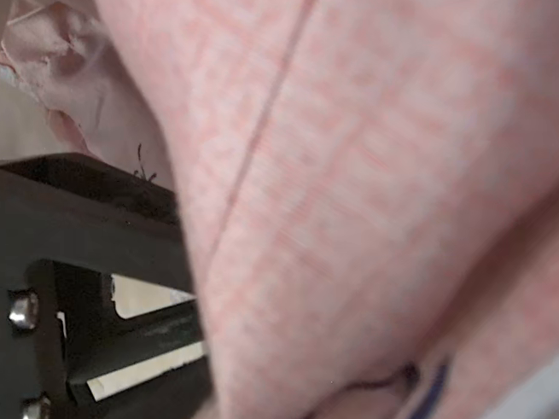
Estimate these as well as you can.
What distance is point (51,301) from the camera at?
Roughly 112 mm.
For this image, is the camera closer to point (154,18) or not, when compared with point (32,392)? (Y/N)
Y.
Where along the depth axis is point (443,94), counting from the camera?
Roughly 58 mm.
Based on this photo, what's the distance between point (248,95) and point (32,392)?
Roughly 80 mm.
How far is point (331,91) from where the picture was taken?
Roughly 60 mm.
